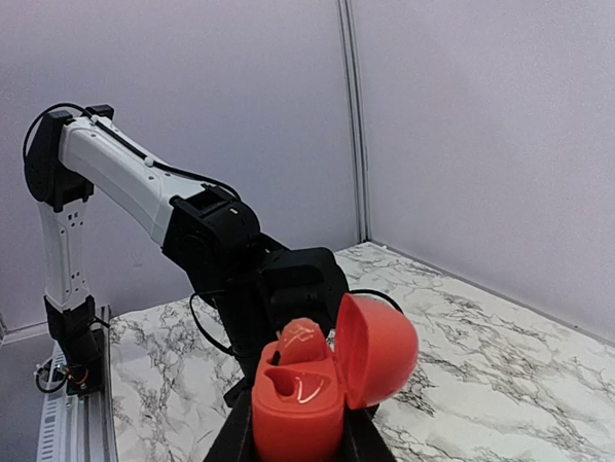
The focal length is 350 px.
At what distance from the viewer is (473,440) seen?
1.118 ft

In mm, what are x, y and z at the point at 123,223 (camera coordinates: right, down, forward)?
(-408, -15, 718)

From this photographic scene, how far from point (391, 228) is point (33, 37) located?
1.00 m

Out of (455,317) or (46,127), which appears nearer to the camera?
(46,127)

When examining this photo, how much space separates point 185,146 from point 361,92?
1.634 ft

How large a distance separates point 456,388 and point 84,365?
599 millimetres

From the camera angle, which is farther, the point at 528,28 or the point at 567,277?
the point at 567,277

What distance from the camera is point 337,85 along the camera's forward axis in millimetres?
920

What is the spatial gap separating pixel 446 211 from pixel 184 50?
0.70m

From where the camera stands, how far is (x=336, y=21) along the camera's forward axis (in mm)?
870

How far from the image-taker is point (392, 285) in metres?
0.74

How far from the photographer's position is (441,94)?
0.69 meters

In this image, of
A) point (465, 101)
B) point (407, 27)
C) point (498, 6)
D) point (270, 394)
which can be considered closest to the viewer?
point (270, 394)

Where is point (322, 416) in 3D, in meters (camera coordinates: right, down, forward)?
(0.003, 0.036, 0.062)

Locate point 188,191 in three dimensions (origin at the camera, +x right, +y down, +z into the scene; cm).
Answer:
(-11.0, -3.6, 31.5)

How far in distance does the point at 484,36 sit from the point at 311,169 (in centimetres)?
54.7

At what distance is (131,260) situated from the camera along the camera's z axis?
29.28 inches

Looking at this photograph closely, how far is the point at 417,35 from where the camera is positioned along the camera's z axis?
69.4 centimetres

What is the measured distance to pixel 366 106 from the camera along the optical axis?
3.013 ft

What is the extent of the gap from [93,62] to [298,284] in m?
0.68

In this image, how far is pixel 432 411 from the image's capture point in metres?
0.40

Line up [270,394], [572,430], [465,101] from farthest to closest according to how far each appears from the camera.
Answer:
[465,101] → [572,430] → [270,394]

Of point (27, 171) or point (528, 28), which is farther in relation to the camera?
point (528, 28)
